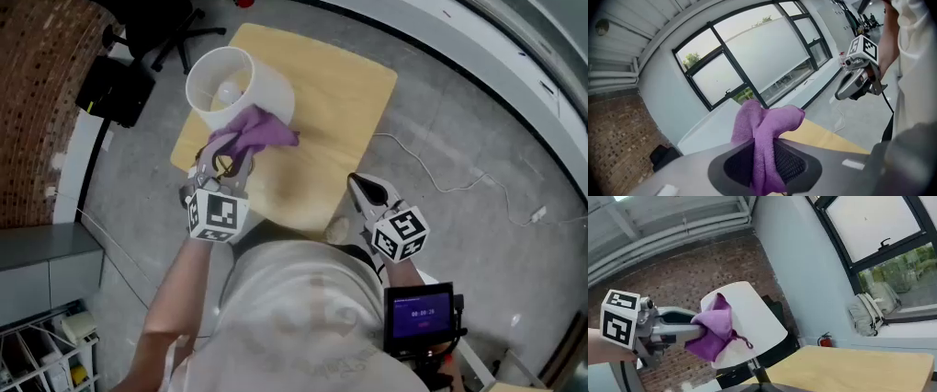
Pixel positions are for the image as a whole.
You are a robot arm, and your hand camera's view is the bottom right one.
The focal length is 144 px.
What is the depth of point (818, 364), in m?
0.525
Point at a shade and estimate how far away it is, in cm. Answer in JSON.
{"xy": [752, 320], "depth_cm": 30.8}
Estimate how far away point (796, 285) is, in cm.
205.8
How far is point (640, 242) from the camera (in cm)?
155.4
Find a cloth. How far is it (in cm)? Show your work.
Position in the image: (710, 335)
Endpoints: (699, 313), (723, 350)
Apparent size = sqrt((723 - 699)^2 + (350 - 313)^2) = 44 px
True size ≈ 9.0 cm
Depth = focal length * true size / apparent size = 144 * 9.0 / 44 = 29.5 cm
